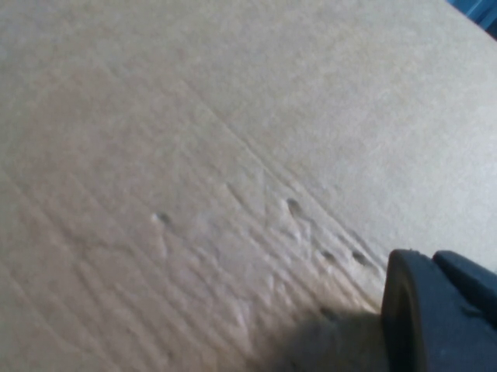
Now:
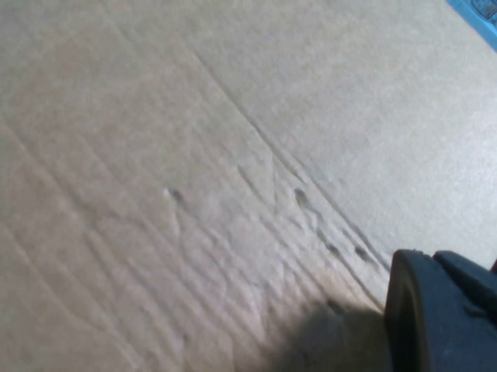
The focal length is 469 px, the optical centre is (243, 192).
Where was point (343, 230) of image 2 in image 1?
[339, 236]
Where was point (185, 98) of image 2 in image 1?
[175, 122]
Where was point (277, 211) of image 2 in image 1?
[268, 223]
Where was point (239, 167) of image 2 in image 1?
[228, 183]
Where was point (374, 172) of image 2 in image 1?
[371, 176]
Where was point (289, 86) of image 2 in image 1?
[279, 100]
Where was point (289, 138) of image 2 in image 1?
[280, 151]
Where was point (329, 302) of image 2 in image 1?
[322, 309]
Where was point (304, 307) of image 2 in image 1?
[294, 316]
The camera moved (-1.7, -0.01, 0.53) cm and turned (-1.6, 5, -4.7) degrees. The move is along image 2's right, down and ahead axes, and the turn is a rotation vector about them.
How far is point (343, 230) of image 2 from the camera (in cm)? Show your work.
Same point in image 1: (339, 236)
Lens distortion: small
Without the rotation = (339, 236) rotated by (1.6, -5, 4.7) degrees = (294, 228)
Shift in x = 294 - 343 = -49 px
Pixels from centre = 294 - 243 = 51 px
Depth = (focal length * move right - pixels from centre * move ahead) / shift = (469 * (-1.7) - 51 * 0.53) / (-49) = (-797.3 - 27.03) / (-49) = -824.33 / (-49) = 16.8 cm
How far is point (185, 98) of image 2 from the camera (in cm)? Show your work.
Same point in image 1: (175, 122)
Lens distortion: small
Without the rotation = (175, 122) rotated by (1.6, -5, 4.7) degrees = (139, 100)
Shift in x = 139 - 185 = -46 px
Pixels from centre = 139 - 243 = -104 px
Depth = (focal length * move right - pixels from centre * move ahead) / shift = (469 * (-1.7) - (-104) * 0.53) / (-46) = (-797.3 - (-55.12)) / (-46) = -742.18 / (-46) = 16.1 cm
